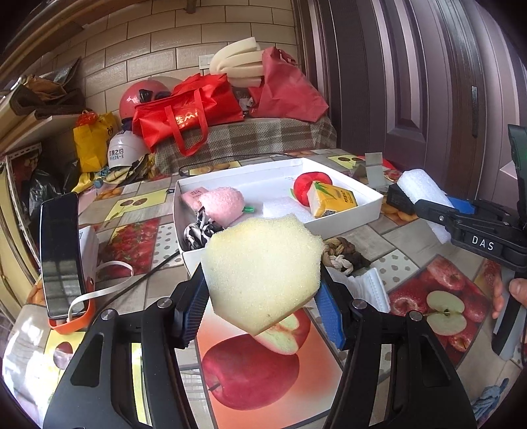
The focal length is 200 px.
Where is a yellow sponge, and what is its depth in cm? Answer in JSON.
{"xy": [260, 265], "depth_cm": 9.7}
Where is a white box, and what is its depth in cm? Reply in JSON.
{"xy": [262, 182], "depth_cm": 44.5}
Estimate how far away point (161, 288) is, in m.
0.20
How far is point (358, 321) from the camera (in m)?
0.06
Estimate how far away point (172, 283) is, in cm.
20.8
